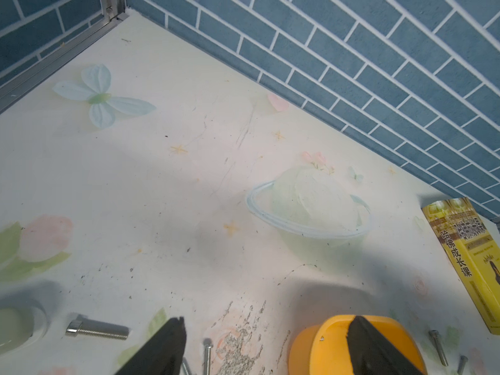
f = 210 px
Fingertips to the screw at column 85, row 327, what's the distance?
7.9 inches

